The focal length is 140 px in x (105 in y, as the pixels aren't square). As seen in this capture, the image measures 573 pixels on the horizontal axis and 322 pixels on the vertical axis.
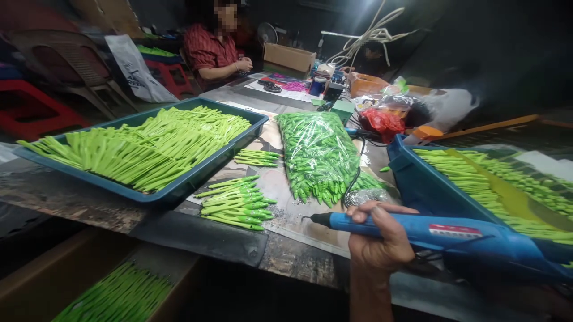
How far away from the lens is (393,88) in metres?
0.793

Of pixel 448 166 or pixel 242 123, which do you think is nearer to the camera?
pixel 448 166

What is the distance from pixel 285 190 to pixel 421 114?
0.853 meters

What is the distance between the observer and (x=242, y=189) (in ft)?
1.028

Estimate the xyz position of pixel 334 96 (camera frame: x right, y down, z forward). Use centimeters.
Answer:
(33.0, -55.4, 90.5)

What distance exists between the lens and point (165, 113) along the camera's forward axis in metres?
0.390

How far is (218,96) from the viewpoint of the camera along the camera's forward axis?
72.2cm

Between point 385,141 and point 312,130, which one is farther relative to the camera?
point 385,141

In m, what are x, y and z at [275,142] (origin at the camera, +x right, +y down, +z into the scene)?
(-0.023, -0.089, 0.491)

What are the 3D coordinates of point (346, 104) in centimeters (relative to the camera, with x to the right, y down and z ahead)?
(28.6, -33.6, 62.8)

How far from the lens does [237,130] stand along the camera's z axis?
1.410 ft

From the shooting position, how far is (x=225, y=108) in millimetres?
512

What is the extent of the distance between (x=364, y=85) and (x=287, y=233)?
1.759 m

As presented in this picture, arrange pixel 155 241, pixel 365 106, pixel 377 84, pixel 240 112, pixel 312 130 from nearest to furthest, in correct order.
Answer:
pixel 155 241
pixel 312 130
pixel 240 112
pixel 365 106
pixel 377 84

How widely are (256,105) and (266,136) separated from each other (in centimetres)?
33.4

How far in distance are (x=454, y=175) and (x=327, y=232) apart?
284 millimetres

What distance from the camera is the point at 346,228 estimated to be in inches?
7.93

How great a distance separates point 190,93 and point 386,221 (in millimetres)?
2704

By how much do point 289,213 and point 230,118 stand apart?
42.6 centimetres

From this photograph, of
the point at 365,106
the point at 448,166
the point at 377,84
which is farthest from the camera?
the point at 377,84

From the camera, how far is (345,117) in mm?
608

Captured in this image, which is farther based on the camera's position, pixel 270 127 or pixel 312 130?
pixel 270 127

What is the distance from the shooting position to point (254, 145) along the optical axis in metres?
0.465
